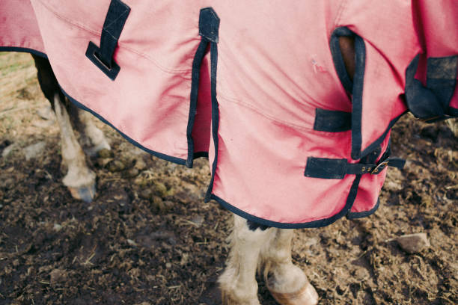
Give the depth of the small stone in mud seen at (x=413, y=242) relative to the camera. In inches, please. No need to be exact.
64 in

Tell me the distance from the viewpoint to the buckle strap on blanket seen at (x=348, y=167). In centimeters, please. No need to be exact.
106 cm

